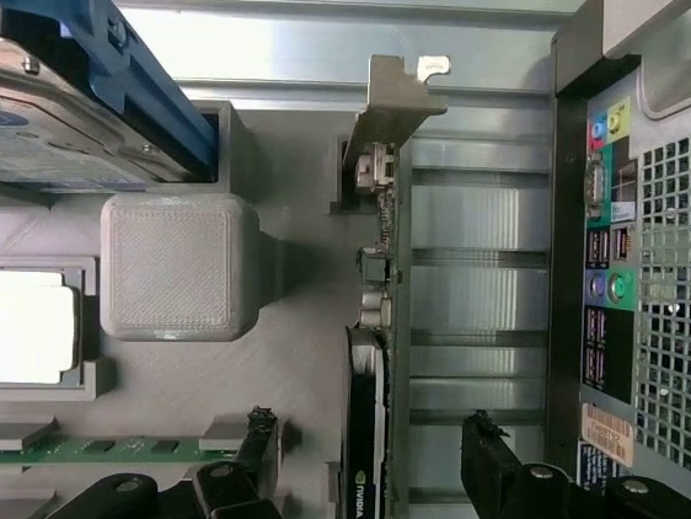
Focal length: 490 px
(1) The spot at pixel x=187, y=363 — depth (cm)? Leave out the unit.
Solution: 23.0
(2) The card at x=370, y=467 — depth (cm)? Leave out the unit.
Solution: 15.6
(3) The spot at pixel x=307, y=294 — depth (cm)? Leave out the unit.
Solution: 23.2
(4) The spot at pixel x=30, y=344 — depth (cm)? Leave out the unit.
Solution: 21.2
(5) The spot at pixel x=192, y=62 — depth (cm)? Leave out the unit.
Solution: 24.0
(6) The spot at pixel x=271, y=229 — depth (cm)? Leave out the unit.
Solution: 23.2
